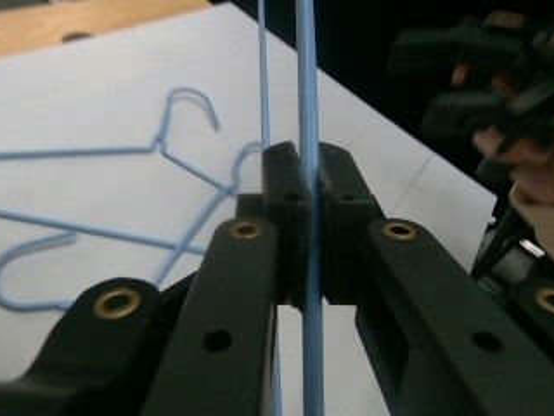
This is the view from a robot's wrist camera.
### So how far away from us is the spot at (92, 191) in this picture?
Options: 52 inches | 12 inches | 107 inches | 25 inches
12 inches

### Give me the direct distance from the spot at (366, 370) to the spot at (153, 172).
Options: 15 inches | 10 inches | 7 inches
10 inches

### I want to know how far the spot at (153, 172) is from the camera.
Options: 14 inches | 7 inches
14 inches

